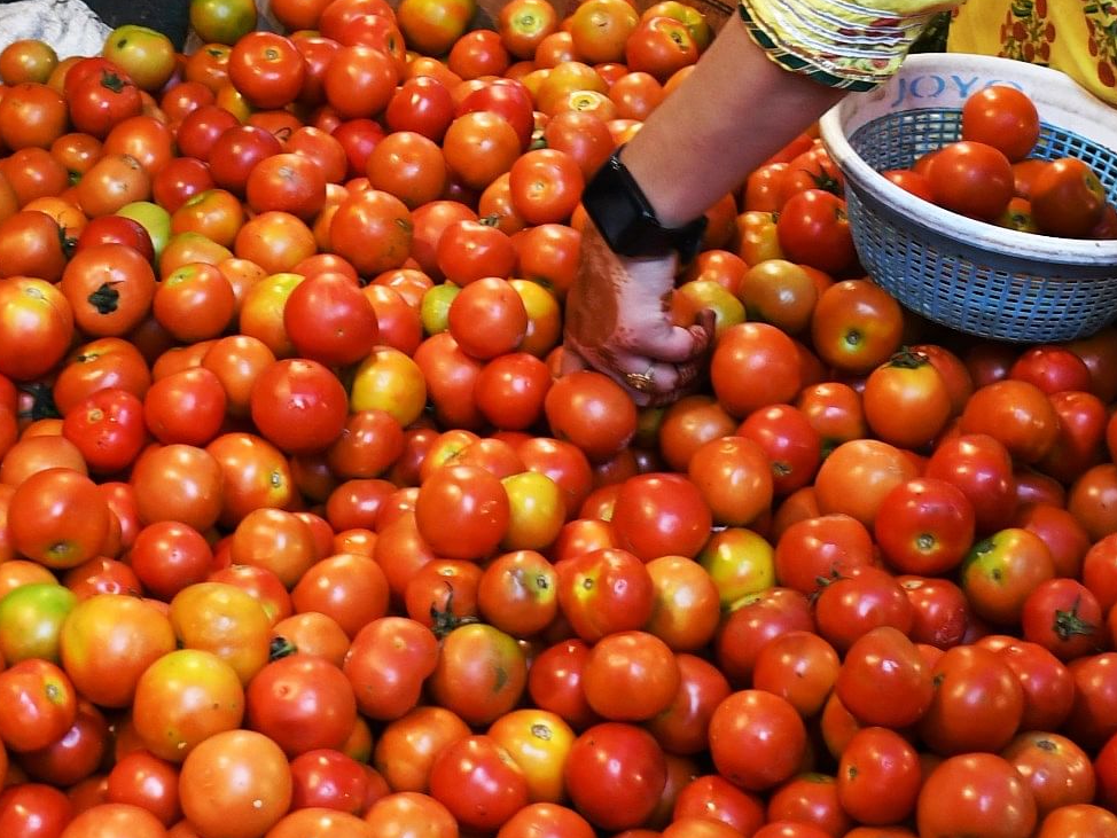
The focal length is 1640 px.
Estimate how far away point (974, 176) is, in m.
2.846
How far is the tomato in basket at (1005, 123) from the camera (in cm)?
303.7
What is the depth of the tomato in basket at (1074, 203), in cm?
285.5
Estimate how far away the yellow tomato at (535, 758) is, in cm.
238.7
